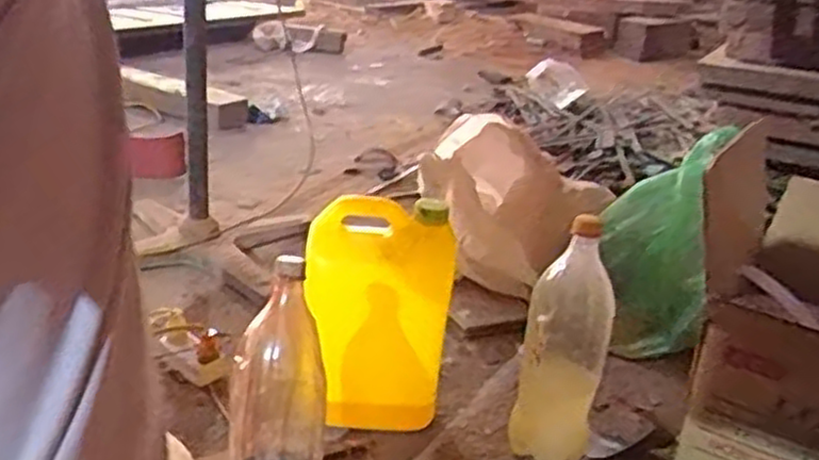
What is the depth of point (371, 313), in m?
0.943
